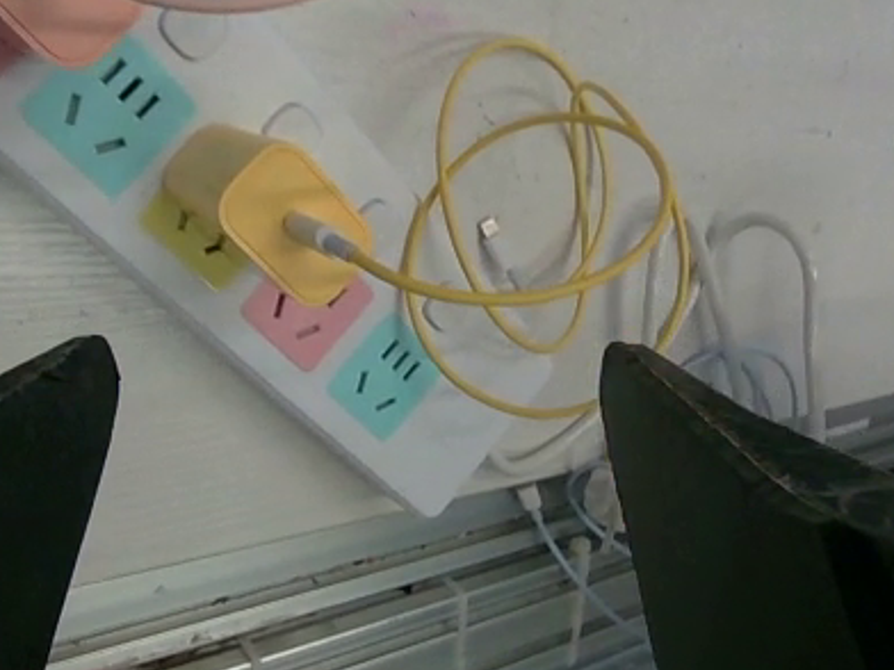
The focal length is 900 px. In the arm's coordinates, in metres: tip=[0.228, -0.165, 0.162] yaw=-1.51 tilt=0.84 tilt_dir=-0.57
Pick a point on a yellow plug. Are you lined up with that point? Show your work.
Yellow plug: pixel (238, 178)
Where the gripper would land if lowered vertically: (137, 238)
Offset right in the image ≈ 0.011 m
Offset up in the image ≈ 0.021 m
Image right, in the arm's axes = (cos(yaw), sin(yaw)) = (cos(-1.51), sin(-1.51)) = (0.061, -0.998)
Image up, in the arm's axes = (-sin(yaw), cos(yaw)) = (0.998, 0.061)
Move = offset right × image right + offset up × image up = 0.011 × (0.061, -0.998) + 0.021 × (0.998, 0.061) = (0.022, -0.010) m
New position = tip + move = (0.228, -0.165) + (0.022, -0.010) = (0.250, -0.175) m
Length of the move = √(0.022² + (-0.010)²) = 0.024 m
Lined up (within 0.02 m)? 0.024 ≥ 0.02, so no
